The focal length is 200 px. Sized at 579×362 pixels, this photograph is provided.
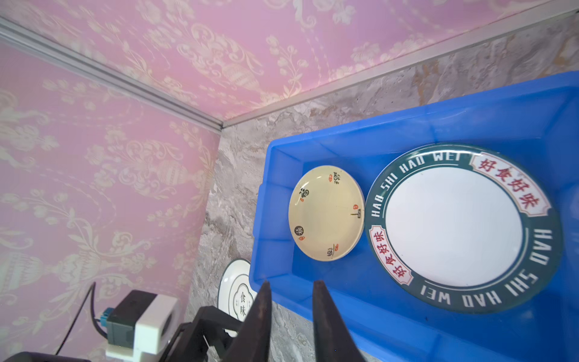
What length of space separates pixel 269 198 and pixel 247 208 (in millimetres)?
197

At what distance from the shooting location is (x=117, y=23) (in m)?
0.399

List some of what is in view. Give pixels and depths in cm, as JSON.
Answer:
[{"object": "cream plate", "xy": [326, 213], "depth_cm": 36.2}]

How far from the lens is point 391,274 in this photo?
26.2cm

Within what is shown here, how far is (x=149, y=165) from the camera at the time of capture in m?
0.648

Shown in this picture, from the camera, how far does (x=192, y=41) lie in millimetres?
413

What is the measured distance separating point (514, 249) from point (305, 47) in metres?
0.396

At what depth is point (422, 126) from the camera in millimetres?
234

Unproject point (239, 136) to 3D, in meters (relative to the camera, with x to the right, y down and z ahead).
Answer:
(-0.165, -0.120, 0.655)

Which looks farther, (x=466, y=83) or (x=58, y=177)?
(x=58, y=177)

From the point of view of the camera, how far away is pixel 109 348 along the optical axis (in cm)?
16.8

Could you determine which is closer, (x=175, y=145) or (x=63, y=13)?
(x=63, y=13)

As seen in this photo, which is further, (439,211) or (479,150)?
(439,211)

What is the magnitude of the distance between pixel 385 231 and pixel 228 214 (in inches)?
17.71

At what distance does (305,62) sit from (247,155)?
11.47 inches

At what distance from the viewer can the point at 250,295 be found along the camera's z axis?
0.461 m

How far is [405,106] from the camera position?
32.6cm

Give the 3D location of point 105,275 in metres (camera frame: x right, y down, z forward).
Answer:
(-0.522, 0.261, 0.570)
